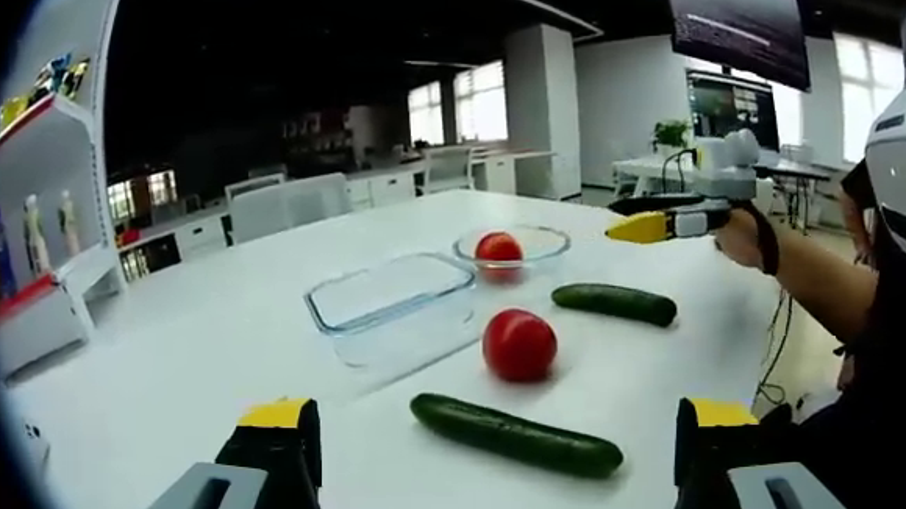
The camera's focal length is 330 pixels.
Is it wrong to say that the cucumber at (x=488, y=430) sits left of the dark monitor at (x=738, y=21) from the camera's point of view? no
Turning the photo upside down by flipping it top to bottom, on which side would the dark monitor appear, right or left? right
Scanning upward from the bottom edge of the image, which of the red tomato at (x=519, y=341) or the dark monitor do you hit last? the dark monitor
If the dark monitor were put where the red tomato at (x=519, y=341) is and the red tomato at (x=519, y=341) where the dark monitor is, would the red tomato at (x=519, y=341) be moving toward the camera? no
